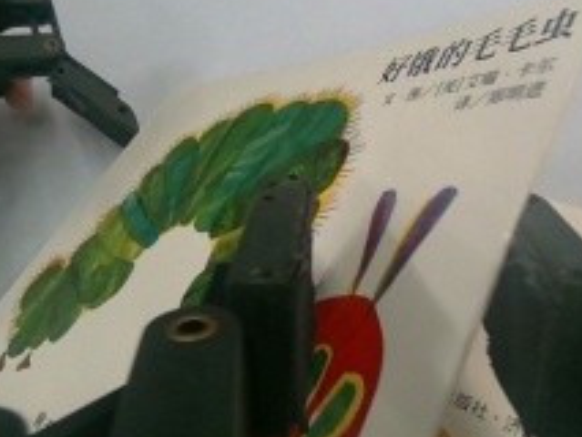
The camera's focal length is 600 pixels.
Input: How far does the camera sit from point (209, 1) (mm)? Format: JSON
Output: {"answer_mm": 297}
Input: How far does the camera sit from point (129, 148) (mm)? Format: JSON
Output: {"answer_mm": 246}
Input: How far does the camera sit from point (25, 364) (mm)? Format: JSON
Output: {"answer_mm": 194}
